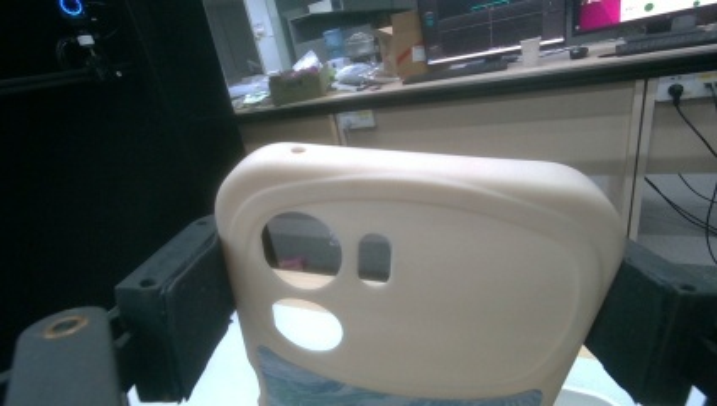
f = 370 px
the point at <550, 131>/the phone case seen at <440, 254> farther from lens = the point at <550, 131>
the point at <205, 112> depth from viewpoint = 1.40 m
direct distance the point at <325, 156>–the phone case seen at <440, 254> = 0.03 m
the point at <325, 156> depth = 0.07 m
